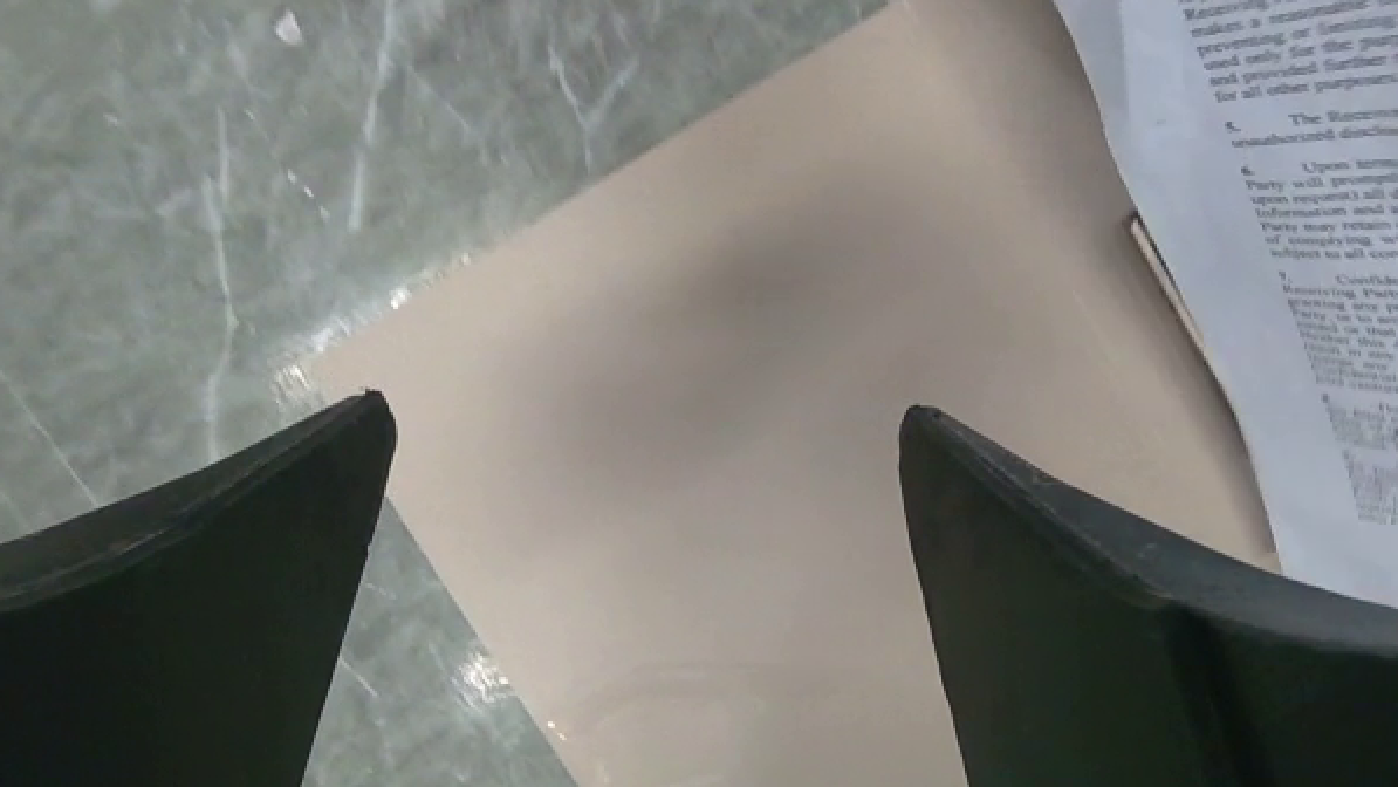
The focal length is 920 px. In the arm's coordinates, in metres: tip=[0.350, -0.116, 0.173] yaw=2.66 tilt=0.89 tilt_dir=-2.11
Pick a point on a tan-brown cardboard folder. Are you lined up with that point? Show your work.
Tan-brown cardboard folder: at (649, 401)
Where the gripper would land if it went straight down: (629, 369)
Offset right in the picture ≈ 0.007 m
Offset up in the picture ≈ -0.011 m
Picture right, in the arm's axes = (cos(yaw), sin(yaw)) = (cos(2.66), sin(2.66)) = (-0.886, 0.463)
Picture up, in the arm's axes = (-sin(yaw), cos(yaw)) = (-0.463, -0.886)
Move = offset right × picture right + offset up × picture up = 0.007 × (-0.886, 0.463) + (-0.011) × (-0.463, -0.886) = (-0.001, 0.013) m
Goal = tip + move = (0.350, -0.116) + (-0.001, 0.013) = (0.349, -0.103) m
Distance to move = √((-0.001)² + 0.013²) = 0.013 m
Lined up (within 0.02 m)? 0.013 < 0.02, so yes
